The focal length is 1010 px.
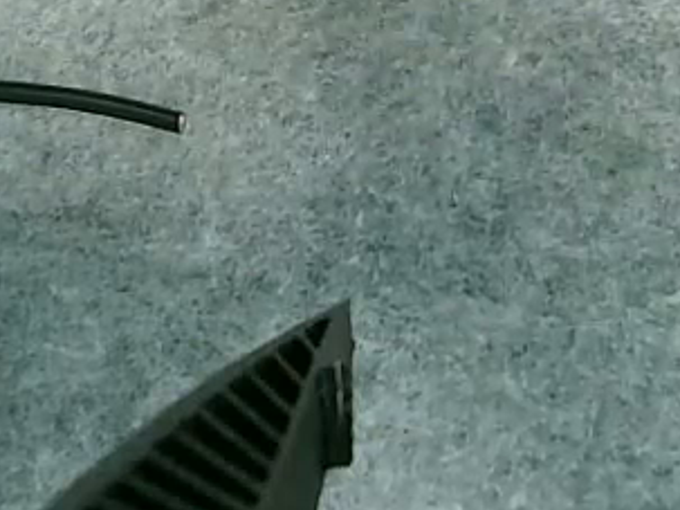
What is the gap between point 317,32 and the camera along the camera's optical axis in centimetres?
24.0

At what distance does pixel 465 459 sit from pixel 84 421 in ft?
0.260

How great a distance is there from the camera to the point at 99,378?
8.63 inches

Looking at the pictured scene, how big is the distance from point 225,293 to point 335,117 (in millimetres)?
47

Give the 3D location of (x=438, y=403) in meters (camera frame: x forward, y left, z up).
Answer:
(0.207, -0.020, -0.030)

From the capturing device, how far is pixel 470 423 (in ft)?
0.673

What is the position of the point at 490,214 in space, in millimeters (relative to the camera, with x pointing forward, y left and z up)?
(219, -33, 9)

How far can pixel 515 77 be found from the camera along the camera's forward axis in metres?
0.229

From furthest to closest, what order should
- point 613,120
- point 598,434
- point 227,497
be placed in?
point 613,120 > point 598,434 > point 227,497

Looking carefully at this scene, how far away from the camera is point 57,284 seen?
0.747ft

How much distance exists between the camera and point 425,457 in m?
0.204

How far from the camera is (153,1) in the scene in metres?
0.249

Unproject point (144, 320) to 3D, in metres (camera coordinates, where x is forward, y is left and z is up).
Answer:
(0.222, 0.042, -0.014)

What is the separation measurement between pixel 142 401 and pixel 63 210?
0.049 meters

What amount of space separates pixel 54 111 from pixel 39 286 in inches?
1.70

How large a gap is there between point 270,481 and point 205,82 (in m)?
0.152

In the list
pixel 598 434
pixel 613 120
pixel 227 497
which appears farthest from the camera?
pixel 613 120

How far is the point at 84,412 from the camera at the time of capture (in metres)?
0.217

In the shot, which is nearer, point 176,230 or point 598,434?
point 598,434

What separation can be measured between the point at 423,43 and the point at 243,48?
4.3 cm

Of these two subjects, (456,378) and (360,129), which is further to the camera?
(360,129)

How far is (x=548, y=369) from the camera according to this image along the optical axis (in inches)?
8.12

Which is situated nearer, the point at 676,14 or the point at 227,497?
the point at 227,497
